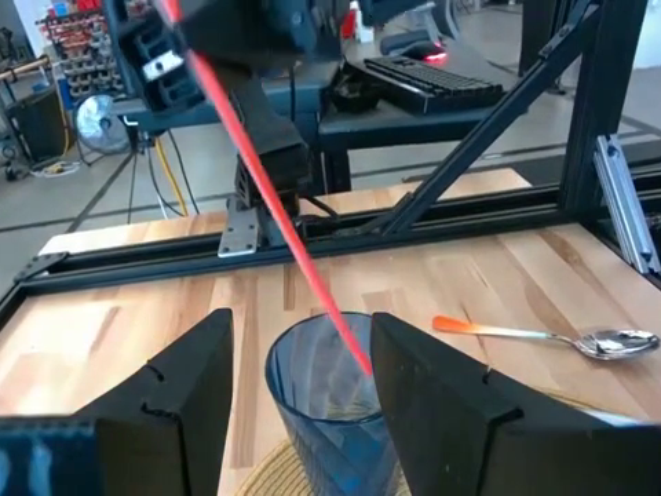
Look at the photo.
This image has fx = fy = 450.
If this photo were printed and then turned round through a half circle, which side would the metal spoon at [606, 345] be on, right or left?
A) right B) left

B

Someone behind the camera has a finger on the red straw at [208, 80]. Should I tell them to slide it right or left to reach the blue cup at [321, 386]?
A) right B) left

A

If you cut the photo vertically between the blue cup at [321, 386] and the metal spoon at [606, 345], would the metal spoon at [606, 345] be on the right-hand piece?
A) no B) yes

B

Between saying the red straw at [208, 80] is on the photo's right and saying it is on the photo's left, which is accurate, the first or the second?
A) the second B) the first

A

Suppose the wrist-camera picture is spun 180 degrees. Of the red straw at [208, 80] or the blue cup at [321, 386], which ends up closer to the image's top?
A) the blue cup B) the red straw

A

